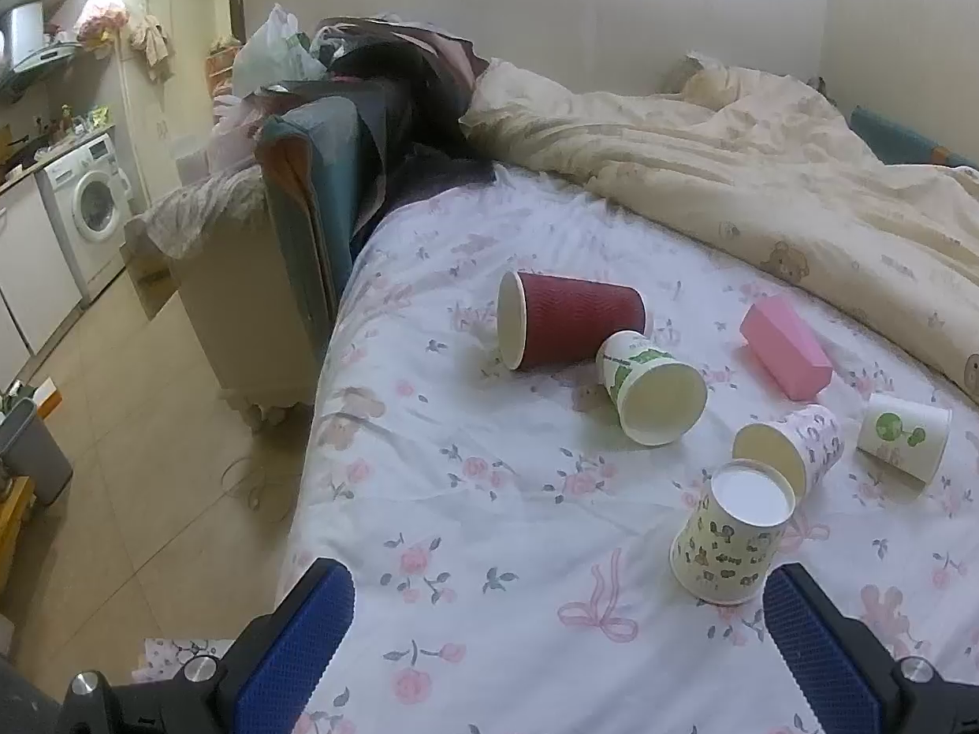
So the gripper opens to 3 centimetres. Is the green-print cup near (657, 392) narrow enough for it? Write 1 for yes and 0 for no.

0

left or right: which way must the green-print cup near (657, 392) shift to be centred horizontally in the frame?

left

